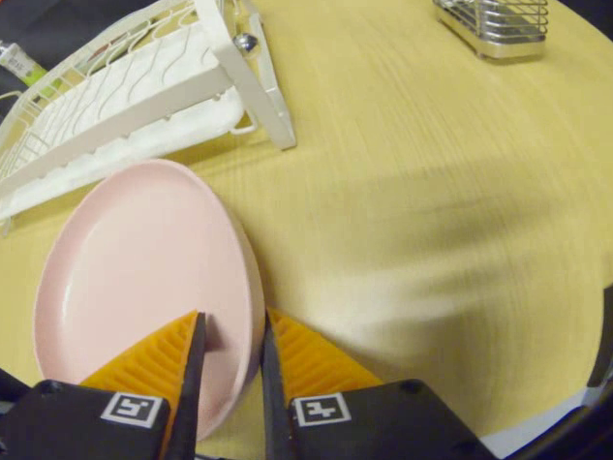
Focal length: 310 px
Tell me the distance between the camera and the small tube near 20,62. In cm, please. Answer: 30.6 centimeters
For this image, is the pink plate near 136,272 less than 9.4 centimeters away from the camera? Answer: no
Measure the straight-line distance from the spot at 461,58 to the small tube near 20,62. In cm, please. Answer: 69.3 centimeters
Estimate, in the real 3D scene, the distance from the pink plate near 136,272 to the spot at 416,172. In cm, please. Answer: 17.8 centimeters
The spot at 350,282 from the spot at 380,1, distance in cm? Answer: 32.9 centimeters
